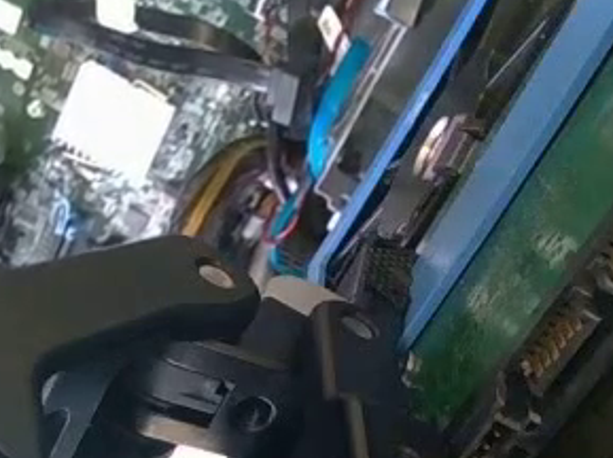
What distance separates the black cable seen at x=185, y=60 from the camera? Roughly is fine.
Approximately 0.22 m
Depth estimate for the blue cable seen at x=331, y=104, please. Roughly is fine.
Approximately 0.30 m
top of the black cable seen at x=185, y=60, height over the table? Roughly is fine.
Approximately 0.17 m
